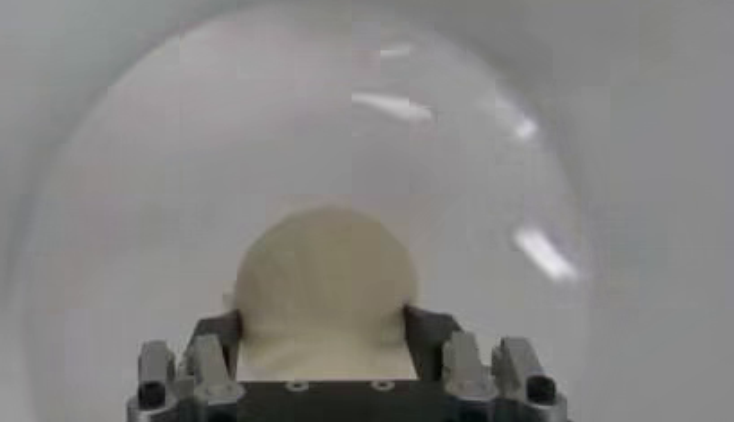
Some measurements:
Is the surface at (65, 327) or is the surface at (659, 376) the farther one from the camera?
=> the surface at (659, 376)
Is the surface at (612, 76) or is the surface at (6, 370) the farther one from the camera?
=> the surface at (612, 76)
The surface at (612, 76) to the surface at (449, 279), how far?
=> about 17.3 centimeters
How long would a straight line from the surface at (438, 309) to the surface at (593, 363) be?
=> about 11.8 centimeters
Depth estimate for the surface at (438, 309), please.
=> about 35.5 centimeters
